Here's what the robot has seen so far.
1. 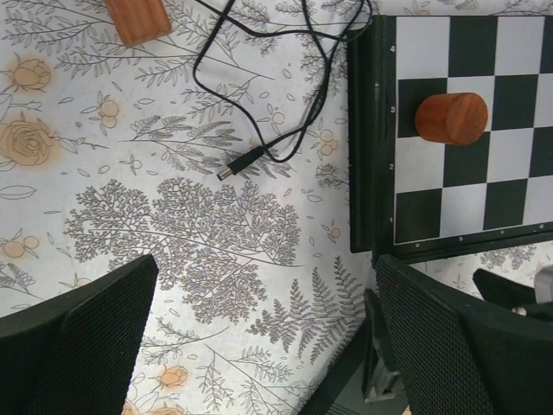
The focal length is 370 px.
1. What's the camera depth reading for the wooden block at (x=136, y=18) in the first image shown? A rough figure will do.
206 mm.
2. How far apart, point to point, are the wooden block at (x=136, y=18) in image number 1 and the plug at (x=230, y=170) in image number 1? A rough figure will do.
103 mm.
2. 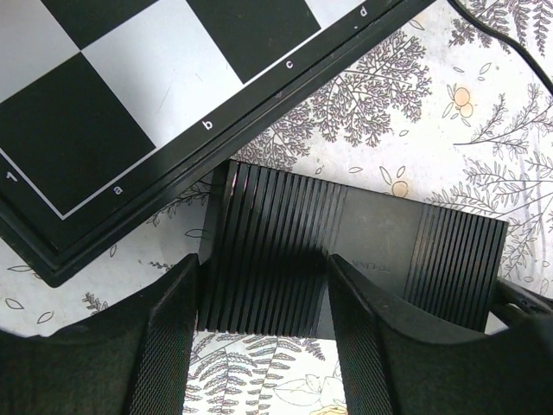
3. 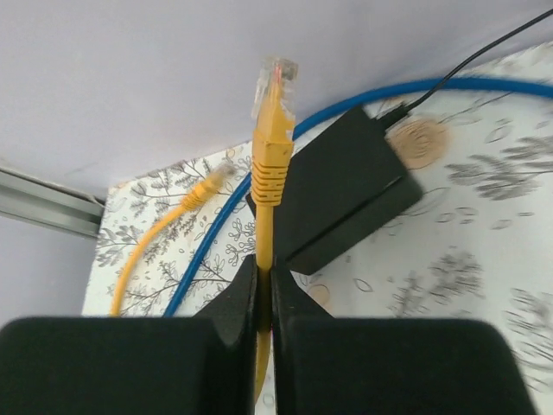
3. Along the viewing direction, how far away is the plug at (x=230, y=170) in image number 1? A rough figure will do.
248 mm.
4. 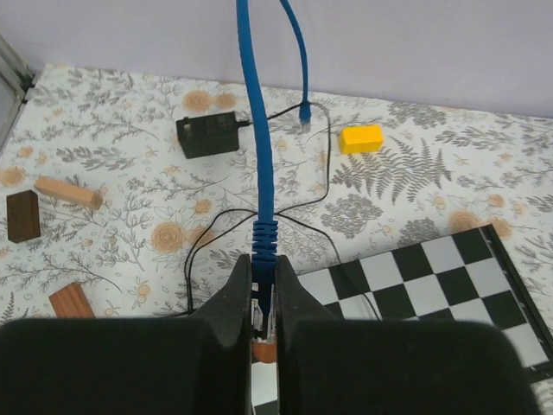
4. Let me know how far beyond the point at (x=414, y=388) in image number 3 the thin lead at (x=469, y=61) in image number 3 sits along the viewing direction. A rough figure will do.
139 mm.
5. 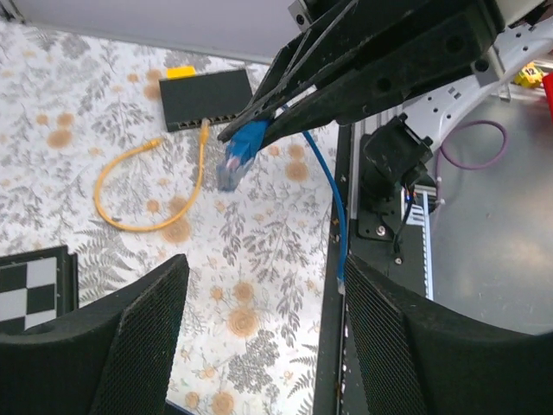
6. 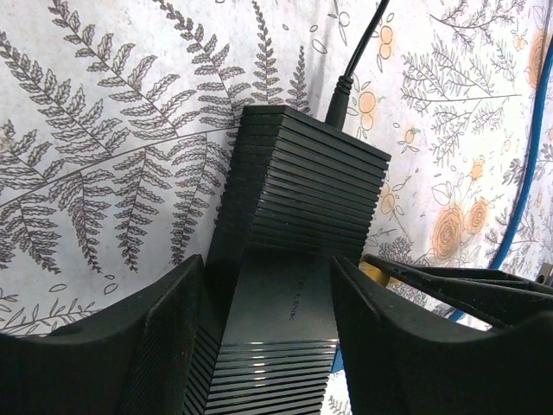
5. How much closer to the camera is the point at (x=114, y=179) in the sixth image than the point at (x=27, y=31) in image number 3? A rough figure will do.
38 mm.
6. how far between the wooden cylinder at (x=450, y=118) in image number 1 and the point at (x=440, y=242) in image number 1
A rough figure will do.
92 mm.
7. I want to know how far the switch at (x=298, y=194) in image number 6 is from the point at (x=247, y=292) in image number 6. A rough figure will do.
41 mm.
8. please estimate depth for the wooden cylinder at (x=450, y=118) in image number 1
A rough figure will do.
208 mm.
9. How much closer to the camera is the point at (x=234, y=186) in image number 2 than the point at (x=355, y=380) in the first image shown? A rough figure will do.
146 mm.
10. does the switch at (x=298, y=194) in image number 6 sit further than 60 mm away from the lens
Yes.
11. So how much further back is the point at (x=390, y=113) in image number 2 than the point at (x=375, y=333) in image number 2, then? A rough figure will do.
106 mm.
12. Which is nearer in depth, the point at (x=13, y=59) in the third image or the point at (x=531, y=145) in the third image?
The point at (x=531, y=145) in the third image.
